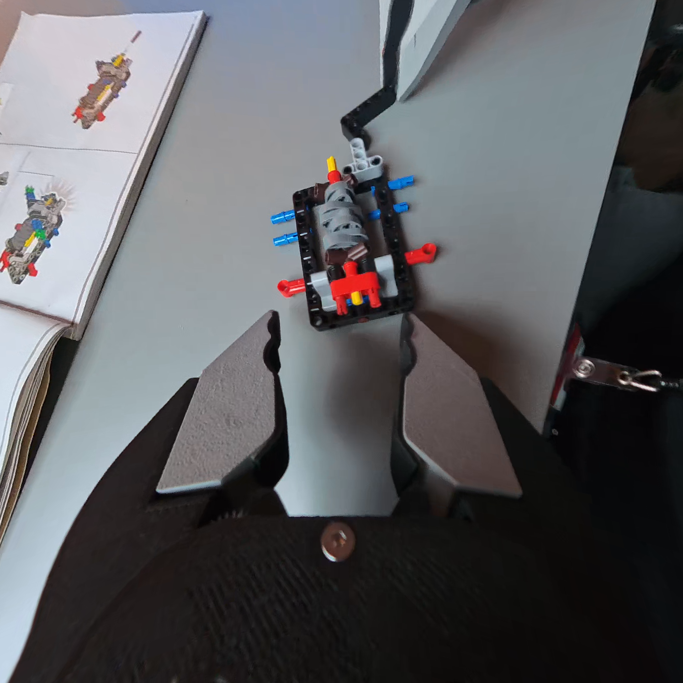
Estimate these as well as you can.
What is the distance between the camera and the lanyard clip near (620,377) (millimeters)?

148 millimeters

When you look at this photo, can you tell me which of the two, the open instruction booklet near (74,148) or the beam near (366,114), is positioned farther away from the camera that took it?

the open instruction booklet

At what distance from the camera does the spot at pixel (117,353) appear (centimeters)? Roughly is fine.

18 centimeters

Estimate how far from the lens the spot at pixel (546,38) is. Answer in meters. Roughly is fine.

0.17 meters

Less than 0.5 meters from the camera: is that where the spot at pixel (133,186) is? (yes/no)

yes

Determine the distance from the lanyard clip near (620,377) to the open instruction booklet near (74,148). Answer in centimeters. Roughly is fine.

40 centimeters

